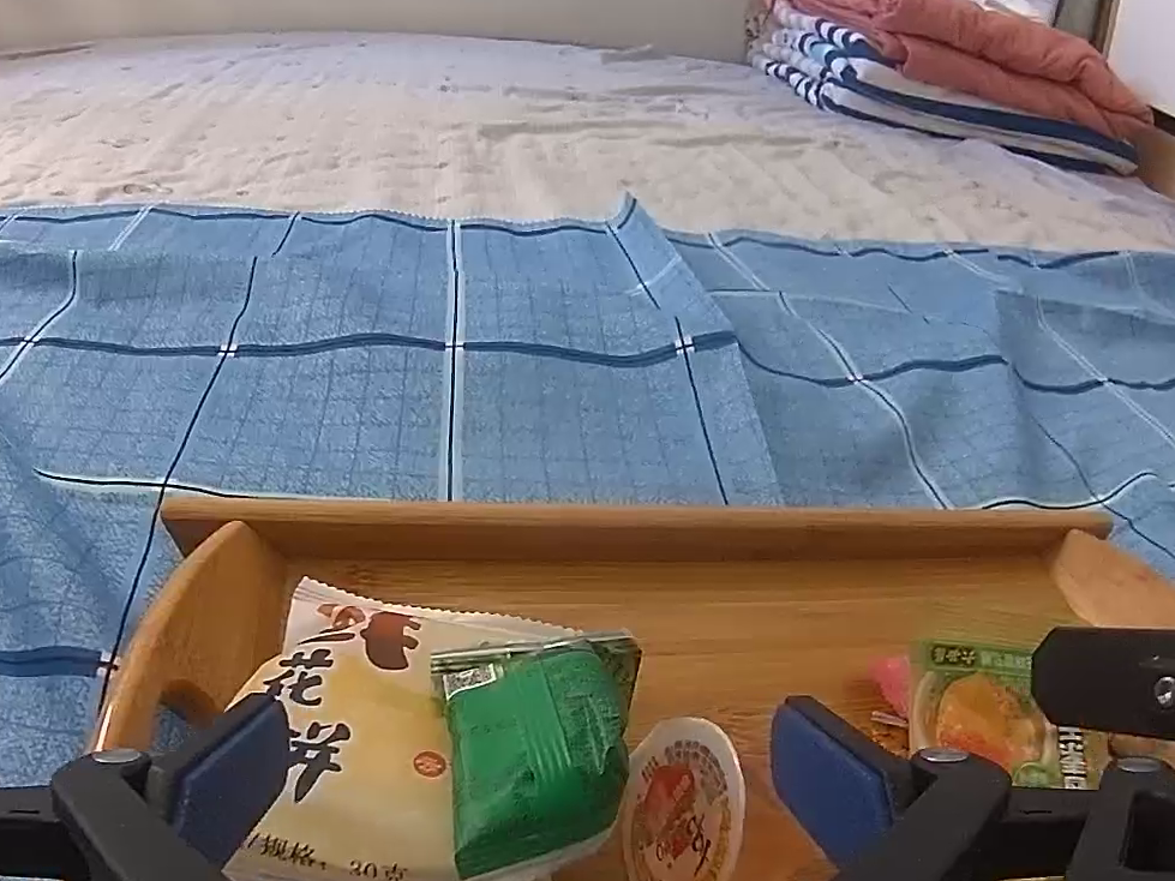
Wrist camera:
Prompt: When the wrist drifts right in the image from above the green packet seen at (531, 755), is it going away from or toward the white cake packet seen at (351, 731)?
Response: away from

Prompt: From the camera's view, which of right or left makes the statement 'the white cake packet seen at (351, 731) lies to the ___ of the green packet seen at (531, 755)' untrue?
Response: right

